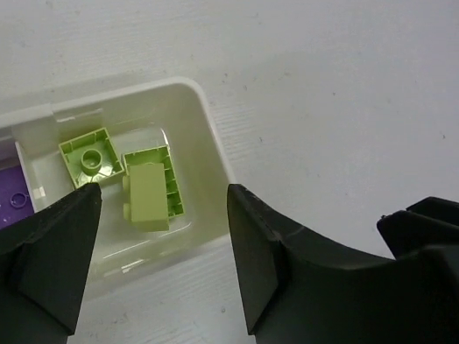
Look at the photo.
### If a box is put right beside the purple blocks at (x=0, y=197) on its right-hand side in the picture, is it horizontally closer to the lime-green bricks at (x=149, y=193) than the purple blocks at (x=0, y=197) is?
yes

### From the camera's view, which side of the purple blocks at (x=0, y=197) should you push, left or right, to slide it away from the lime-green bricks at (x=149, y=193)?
right

